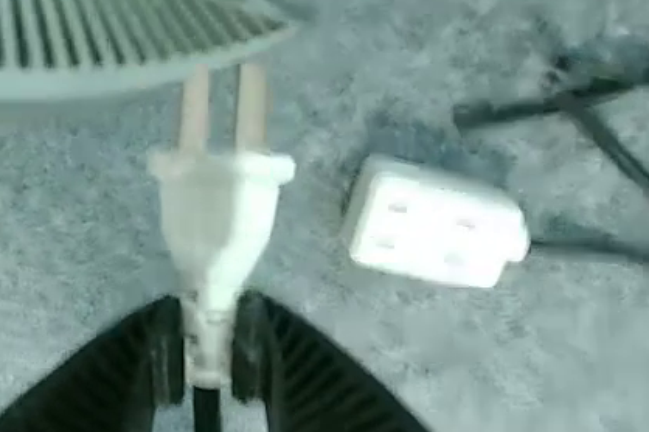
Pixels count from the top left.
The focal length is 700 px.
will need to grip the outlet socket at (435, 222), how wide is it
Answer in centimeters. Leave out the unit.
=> 3.3
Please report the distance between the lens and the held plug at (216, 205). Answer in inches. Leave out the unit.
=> 5.1
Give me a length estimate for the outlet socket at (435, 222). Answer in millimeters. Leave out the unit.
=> 56
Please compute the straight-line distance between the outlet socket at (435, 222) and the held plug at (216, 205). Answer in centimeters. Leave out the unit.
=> 9.8
